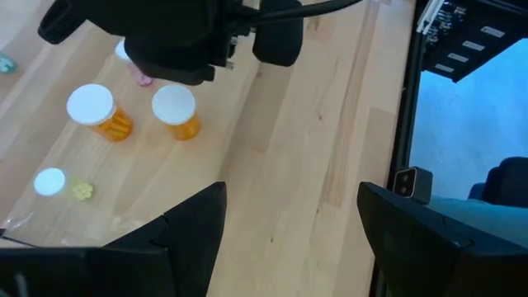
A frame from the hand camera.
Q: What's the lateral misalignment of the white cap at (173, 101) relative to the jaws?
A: left: 10.9cm
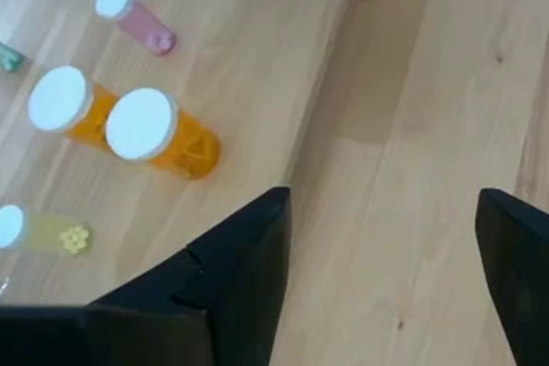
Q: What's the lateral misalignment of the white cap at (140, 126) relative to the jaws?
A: left: 12.8cm
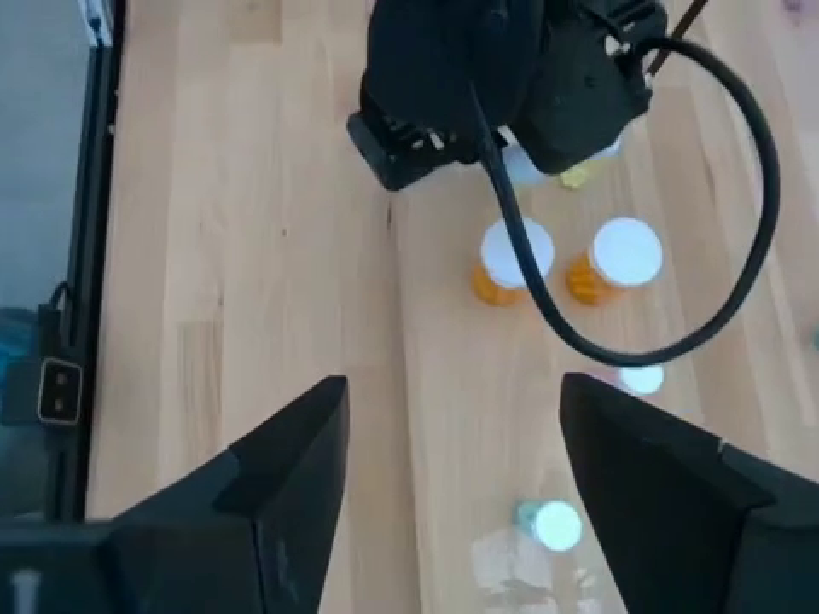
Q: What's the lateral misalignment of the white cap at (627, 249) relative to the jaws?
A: right: 12.8cm
